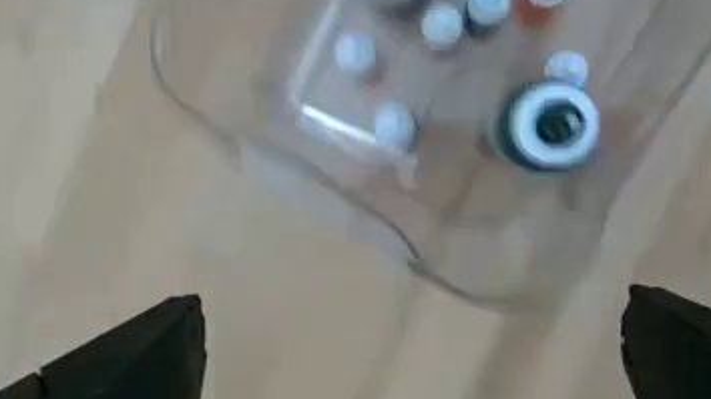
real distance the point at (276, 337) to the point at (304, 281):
34 mm
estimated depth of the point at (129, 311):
349 mm
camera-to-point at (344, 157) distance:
332 mm
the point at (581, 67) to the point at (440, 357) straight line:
160 mm
